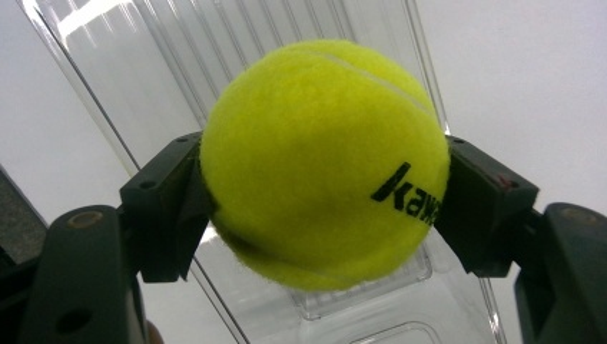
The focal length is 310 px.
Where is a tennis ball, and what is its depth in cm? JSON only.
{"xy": [325, 151], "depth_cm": 5.4}
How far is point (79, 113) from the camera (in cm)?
16.3
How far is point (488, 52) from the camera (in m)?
0.162
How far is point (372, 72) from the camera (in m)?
0.063
